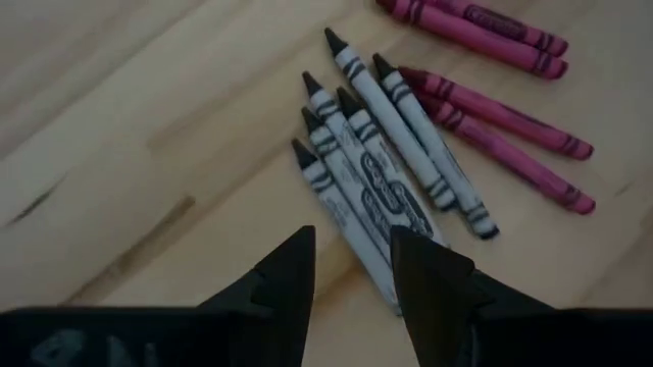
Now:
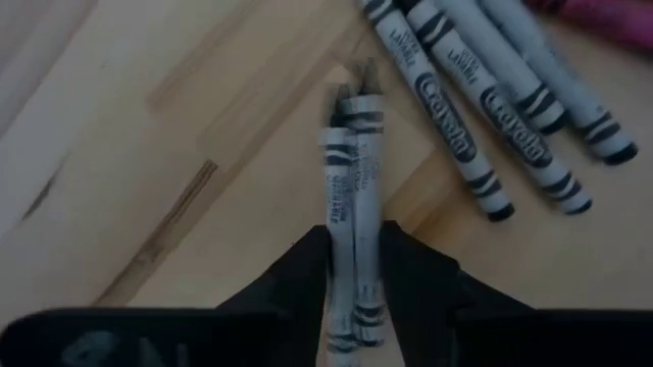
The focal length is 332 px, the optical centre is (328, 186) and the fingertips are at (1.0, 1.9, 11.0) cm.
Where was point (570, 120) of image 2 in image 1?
[459, 204]
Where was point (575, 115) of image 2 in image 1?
[461, 202]
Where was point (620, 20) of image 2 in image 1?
[491, 145]
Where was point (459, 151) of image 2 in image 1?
[376, 220]
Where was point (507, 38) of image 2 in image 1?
[419, 141]
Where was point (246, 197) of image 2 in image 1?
[213, 230]
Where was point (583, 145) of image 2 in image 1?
[467, 222]
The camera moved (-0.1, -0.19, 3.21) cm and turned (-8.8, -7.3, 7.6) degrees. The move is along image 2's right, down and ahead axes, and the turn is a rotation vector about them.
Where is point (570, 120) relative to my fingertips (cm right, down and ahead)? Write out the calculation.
In image 1: (459, 204)
Lens distortion: small
With the camera's turn undone = (459, 204) rotated by (8.8, 7.3, -7.6) degrees = (510, 131)
Disparity in x = 510 - 570 = -60 px
Pixels from centre = 510 - 328 = 182 px
Depth = (focal length * move right - pixels from centre * move ahead) / disparity = (332 * (-0.1) - 182 * 3.21) / (-60) = (-33.2 - 584.22) / (-60) = -617.42 / (-60) = 10.3 cm
Right of the camera = (x - centre x) * depth / focal length = (570 - 328) * 10.3 / 332 = 7.5 cm
Down from the camera = (y - centre y) * depth / focal length = (120 - 186) * 10.3 / 332 = -2.0 cm
From the fingertips = (right, down, depth) - fingertips = (7.5, -2.0, 10.3) - (1.0, 1.9, 11.0) = (6.5, -3.9, -0.7) cm
Would closing now pinch that exact spot? no
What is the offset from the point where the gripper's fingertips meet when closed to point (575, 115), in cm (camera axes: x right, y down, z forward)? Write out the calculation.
In image 1: (461, 202)
Lens distortion: small
With the camera's turn undone = (461, 202) rotated by (8.8, 7.3, -7.6) degrees = (512, 128)
Disparity in x = 512 - 575 = -63 px
Pixels from centre = 512 - 328 = 184 px
Depth = (focal length * move right - pixels from centre * move ahead) / disparity = (332 * (-0.1) - 184 * 3.21) / (-63) = (-33.2 - 590.64) / (-63) = -623.84 / (-63) = 9.9 cm
Right of the camera: about 7.5 cm
Down from the camera: about -2.2 cm
From the fingertips = (right, down, depth) - fingertips = (7.5, -2.2, 9.9) - (1.0, 1.9, 11.0) = (6.5, -4.1, -1.1) cm
Would closing now pinch that exact spot? no
